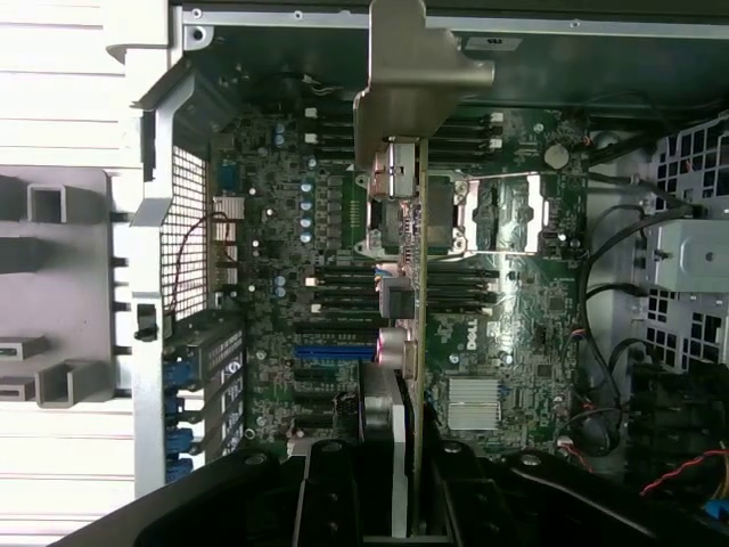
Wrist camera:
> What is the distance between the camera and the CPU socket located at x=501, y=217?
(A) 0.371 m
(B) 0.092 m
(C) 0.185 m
A
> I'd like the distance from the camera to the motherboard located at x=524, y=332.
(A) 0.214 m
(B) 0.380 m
B
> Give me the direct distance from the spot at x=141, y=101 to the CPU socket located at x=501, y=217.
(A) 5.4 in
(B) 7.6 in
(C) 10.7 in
C
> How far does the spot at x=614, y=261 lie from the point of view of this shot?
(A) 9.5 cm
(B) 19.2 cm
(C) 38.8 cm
C
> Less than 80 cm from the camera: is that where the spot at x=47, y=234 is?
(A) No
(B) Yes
B
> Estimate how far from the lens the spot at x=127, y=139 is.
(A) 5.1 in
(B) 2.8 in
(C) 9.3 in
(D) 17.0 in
C
